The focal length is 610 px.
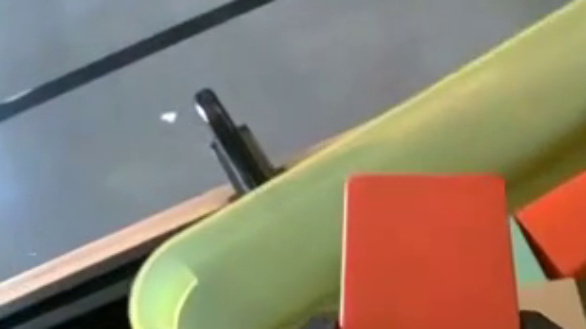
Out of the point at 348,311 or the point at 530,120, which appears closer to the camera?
the point at 348,311

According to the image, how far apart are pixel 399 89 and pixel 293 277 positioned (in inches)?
49.07

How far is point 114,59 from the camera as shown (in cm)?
180.8

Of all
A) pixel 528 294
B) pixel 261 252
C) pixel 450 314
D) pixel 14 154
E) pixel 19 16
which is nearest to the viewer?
pixel 450 314

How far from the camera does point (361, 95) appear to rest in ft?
4.695

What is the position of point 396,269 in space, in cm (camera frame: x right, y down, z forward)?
(1.7, 1.7, 9.9)

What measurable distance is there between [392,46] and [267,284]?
4.446 ft

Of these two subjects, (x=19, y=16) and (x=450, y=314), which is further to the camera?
(x=19, y=16)

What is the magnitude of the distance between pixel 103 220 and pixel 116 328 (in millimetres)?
1301

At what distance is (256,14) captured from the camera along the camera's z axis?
5.644 feet

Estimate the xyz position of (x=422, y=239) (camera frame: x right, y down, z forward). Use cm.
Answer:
(2.2, 1.3, 10.1)

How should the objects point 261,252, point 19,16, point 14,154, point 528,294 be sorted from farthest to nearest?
1. point 19,16
2. point 14,154
3. point 261,252
4. point 528,294

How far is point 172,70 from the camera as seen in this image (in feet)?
5.571

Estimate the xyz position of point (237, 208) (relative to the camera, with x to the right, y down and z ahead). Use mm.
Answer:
(-15, 13, 178)

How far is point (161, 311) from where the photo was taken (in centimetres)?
17.2

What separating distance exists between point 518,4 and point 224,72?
74.2 cm

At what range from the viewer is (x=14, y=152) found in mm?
1720

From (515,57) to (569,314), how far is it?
0.264 feet

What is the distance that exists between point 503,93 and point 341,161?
0.187ft

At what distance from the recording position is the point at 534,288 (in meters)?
0.156

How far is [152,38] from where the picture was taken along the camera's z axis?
70.88 inches

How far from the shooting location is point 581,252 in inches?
7.06

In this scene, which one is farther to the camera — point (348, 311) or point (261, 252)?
point (261, 252)
